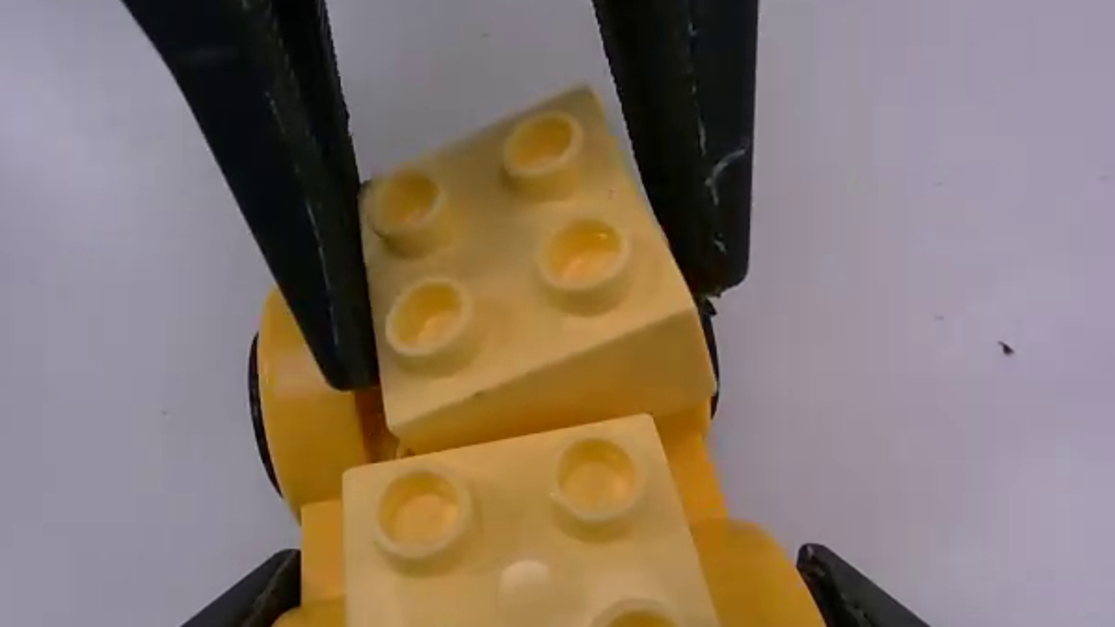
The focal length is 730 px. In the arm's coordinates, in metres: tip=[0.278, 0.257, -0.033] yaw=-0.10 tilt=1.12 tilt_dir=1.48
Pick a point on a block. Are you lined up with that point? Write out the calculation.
Block: pixel (531, 613)
Spot straight below the gripper: (556, 590)
Gap right in the image: about -0.002 m
Gap up in the image: about -0.012 m
Image right, in the arm's axes = (cos(yaw), sin(yaw)) = (cos(-0.10), sin(-0.10)) = (0.995, -0.100)
Image up, in the arm's axes = (-sin(yaw), cos(yaw)) = (0.100, 0.995)
Move = gap right * image right + gap up * image up = -0.002 * (0.995, -0.100) + (-0.012) * (0.100, 0.995) = (-0.003, -0.012) m
Target = tip + move = (0.278, 0.257) + (-0.003, -0.012) = (0.275, 0.245) m
Distance to move = sqrt((-0.003)^2 + (-0.012)^2) = 0.012 m
Lined up (within 0.02 m)? 0.012 < 0.02, so yes
